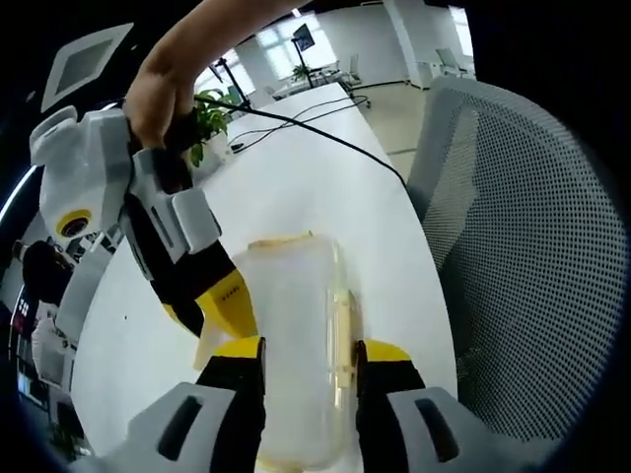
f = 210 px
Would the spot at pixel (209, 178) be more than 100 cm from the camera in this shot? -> no
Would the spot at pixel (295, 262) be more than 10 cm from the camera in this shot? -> yes
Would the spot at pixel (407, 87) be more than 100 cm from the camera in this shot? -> yes
